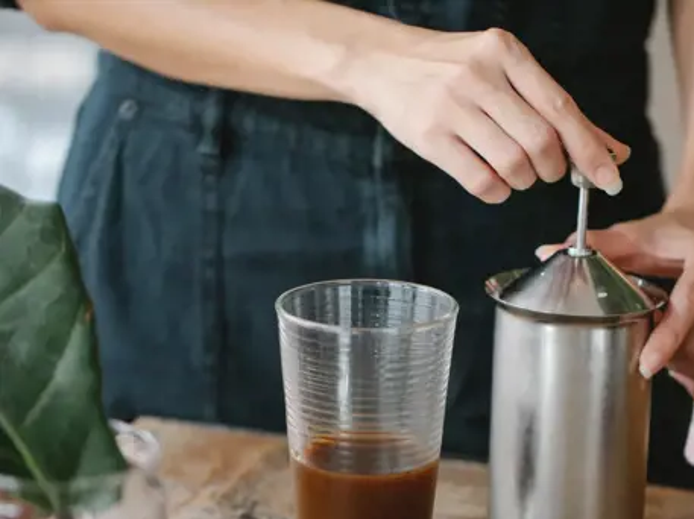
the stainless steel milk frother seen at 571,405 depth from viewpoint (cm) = 107.4
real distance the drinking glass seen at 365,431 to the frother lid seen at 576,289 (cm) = 12.1
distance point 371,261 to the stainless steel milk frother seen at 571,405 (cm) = 30.2
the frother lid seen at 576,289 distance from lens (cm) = 106.1
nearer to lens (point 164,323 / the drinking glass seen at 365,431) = drinking glass seen at 365,431
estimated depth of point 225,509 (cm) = 115.1
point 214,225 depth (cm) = 136.3
